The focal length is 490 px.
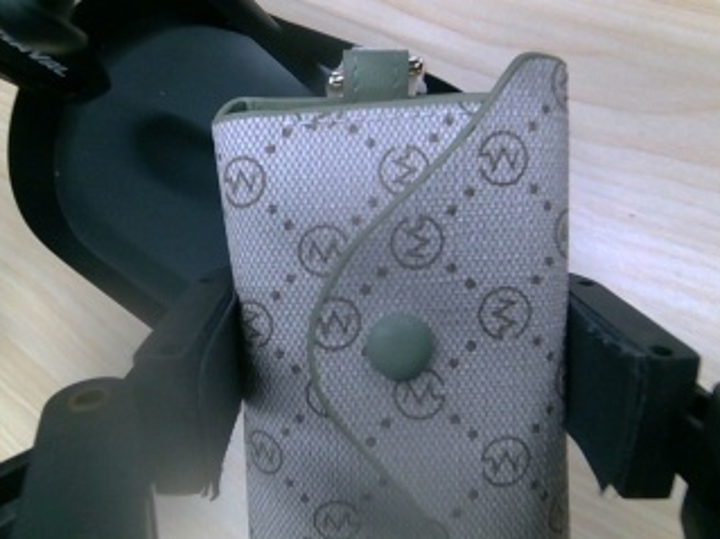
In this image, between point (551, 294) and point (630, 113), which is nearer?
point (551, 294)

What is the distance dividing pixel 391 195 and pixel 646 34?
18.1cm

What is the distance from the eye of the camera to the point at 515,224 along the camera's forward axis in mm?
76

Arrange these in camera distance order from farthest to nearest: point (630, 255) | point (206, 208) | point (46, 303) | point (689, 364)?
point (46, 303) > point (206, 208) > point (630, 255) > point (689, 364)

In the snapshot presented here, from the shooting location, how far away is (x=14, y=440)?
28.2cm

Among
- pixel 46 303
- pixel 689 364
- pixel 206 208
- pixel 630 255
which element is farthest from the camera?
pixel 46 303

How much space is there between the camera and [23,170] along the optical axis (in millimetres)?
271

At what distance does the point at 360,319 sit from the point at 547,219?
33mm

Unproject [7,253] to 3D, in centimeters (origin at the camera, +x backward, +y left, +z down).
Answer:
(-29.9, 22.1, -1.0)

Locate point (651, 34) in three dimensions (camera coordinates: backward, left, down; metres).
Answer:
(-0.196, -0.115, -0.093)

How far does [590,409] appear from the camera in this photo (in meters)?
0.079

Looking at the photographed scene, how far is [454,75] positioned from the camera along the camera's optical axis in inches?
8.67

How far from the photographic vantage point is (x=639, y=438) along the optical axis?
69 mm

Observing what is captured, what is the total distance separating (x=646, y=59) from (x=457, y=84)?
2.92 inches

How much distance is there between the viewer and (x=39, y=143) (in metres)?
0.282

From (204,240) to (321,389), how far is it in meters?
0.190

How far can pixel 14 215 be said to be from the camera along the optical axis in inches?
11.83

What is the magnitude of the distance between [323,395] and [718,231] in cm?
17.5

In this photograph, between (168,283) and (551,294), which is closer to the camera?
(551,294)

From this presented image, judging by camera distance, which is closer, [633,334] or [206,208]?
[633,334]

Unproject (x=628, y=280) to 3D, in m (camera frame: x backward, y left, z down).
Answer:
(-0.191, -0.103, 0.004)

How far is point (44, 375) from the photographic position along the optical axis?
0.280 meters

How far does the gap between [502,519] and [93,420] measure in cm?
6.5
